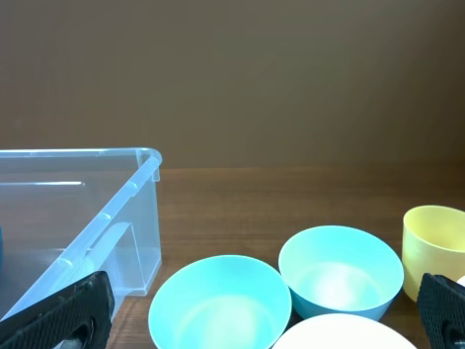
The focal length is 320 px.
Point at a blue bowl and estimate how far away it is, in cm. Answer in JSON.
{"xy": [220, 308], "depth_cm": 31.7}
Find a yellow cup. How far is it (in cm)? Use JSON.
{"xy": [448, 237], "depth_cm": 33.8}
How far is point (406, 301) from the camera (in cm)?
32.9
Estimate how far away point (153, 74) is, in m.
0.556
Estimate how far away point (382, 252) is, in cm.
33.7
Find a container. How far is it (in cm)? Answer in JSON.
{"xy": [69, 198], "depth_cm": 35.7}
